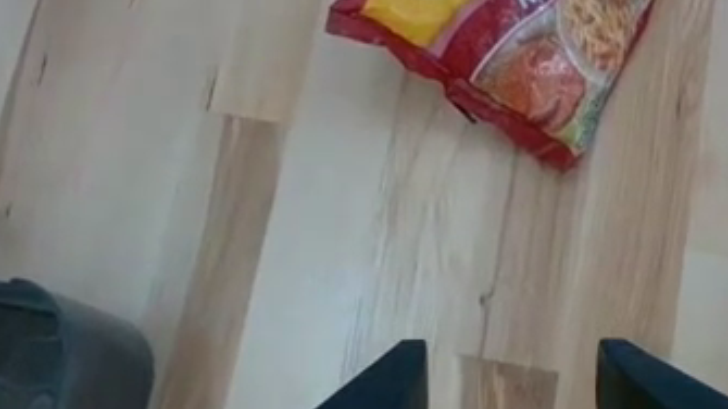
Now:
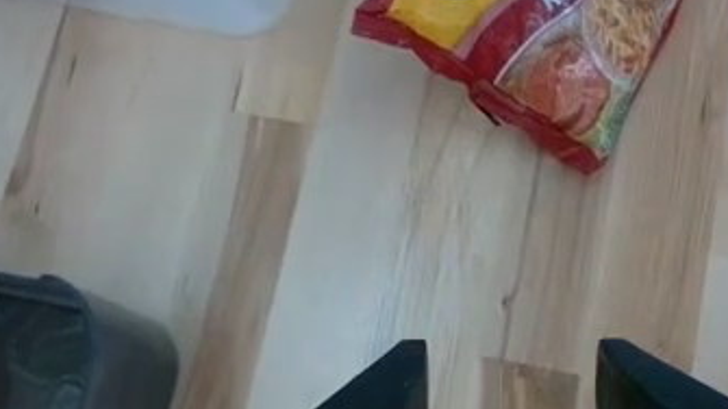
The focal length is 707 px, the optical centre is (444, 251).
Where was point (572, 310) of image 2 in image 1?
[550, 307]
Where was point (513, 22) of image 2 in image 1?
[488, 20]
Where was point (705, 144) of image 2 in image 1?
[680, 140]
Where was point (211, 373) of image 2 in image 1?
[188, 375]
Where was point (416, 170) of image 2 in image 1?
[392, 169]
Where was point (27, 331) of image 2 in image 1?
out of view
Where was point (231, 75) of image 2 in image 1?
[205, 74]
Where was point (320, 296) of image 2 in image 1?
[297, 297]
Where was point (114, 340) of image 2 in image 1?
[87, 344]
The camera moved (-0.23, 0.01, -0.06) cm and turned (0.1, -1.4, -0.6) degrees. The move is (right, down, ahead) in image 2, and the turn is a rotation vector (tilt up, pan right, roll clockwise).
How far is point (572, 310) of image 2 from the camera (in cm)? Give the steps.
Match in image 1: (550, 307)
Lens distortion: small
Without the rotation = (550, 307) rotated by (-0.1, 1.4, 0.6) degrees = (567, 310)
Parallax in x = 567 − 572 = -5 px, too small to triangulate
Depth by eye ≈ 29.0 cm
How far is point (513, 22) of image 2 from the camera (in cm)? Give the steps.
Match in image 1: (488, 20)
Lens distortion: small
Without the rotation = (488, 20) rotated by (-0.1, 1.4, 0.6) degrees = (508, 22)
Parallax in x = 508 − 513 = -5 px, too small to triangulate
Depth by eye ≈ 27.1 cm
